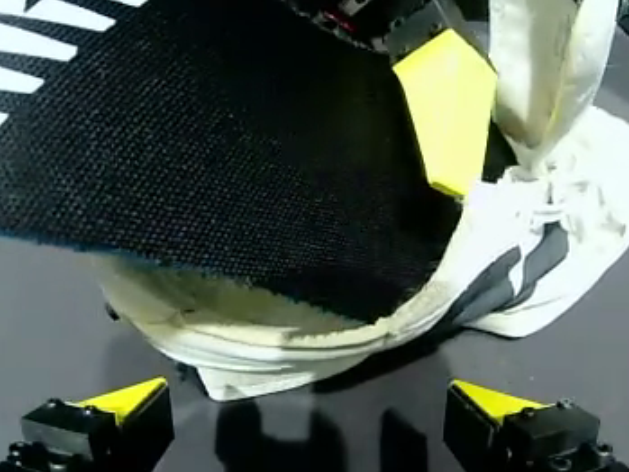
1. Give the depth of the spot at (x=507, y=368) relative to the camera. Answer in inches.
About 6.6 inches.
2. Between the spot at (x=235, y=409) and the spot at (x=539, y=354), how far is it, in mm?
About 159 millimeters.
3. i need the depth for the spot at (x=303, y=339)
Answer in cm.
About 11.1 centimeters.
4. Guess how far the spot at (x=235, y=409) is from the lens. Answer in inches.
About 6.7 inches.
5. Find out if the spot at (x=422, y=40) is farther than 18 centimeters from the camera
No.
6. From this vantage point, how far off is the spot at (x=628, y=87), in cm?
About 25.1 centimeters.
